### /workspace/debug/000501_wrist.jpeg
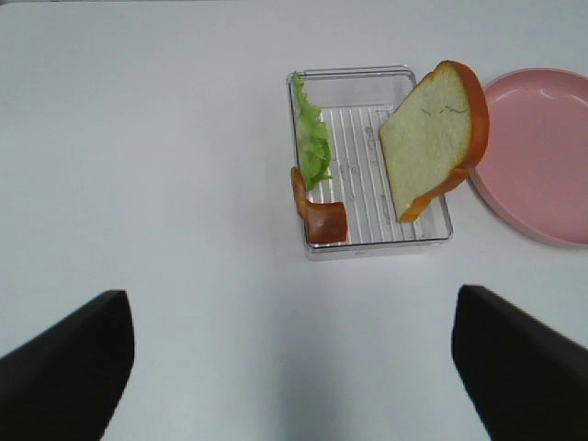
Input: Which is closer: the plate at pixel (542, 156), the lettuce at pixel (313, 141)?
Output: lettuce
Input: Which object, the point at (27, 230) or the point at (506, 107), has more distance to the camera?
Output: point at (506, 107)
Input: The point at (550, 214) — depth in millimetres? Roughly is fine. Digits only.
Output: 460
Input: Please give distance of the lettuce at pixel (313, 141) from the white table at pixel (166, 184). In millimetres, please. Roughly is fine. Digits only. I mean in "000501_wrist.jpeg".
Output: 154
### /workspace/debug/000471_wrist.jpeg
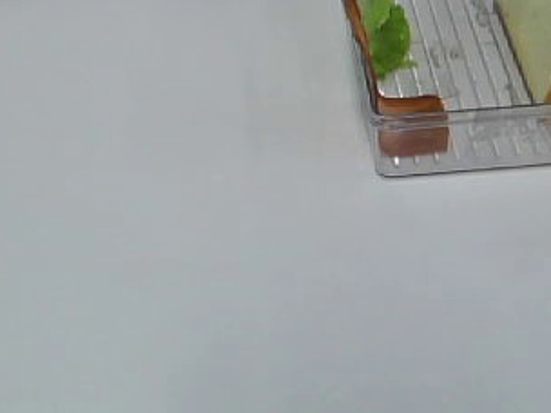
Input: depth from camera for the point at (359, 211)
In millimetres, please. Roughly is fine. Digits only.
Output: 454
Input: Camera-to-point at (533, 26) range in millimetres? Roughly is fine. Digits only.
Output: 495
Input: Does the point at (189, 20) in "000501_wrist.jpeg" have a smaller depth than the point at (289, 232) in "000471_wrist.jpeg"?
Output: no
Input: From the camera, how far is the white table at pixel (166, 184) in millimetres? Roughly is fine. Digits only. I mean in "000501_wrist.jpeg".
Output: 450
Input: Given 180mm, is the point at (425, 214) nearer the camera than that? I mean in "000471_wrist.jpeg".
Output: no
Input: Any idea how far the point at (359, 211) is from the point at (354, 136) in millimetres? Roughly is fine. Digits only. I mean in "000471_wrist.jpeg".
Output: 52
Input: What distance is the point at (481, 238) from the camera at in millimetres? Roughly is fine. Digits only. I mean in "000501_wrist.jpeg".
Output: 450
